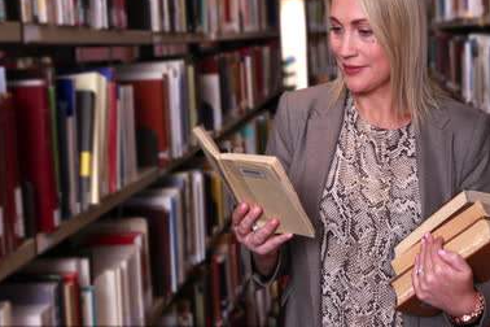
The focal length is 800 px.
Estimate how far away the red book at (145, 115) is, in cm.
247.5
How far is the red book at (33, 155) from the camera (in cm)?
151.2
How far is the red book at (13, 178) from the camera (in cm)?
139.5
